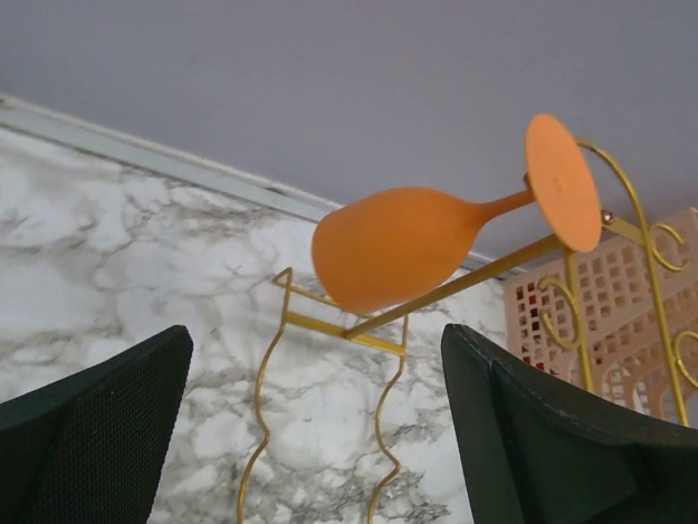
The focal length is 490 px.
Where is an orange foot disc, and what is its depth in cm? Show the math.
Position in the image: (558, 172)
Edges: (534, 116), (588, 251)
Size in pixels = √((588 - 534)² + (251 - 116)²) = 145 px
Actual size ≈ 7.4 cm
Distance from the camera = focal length × actual size / size in pixels = 490 × 7.4 / 145 = 25.0 cm
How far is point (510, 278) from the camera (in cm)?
75.8
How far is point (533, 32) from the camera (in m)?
0.38
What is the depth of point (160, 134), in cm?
49.9
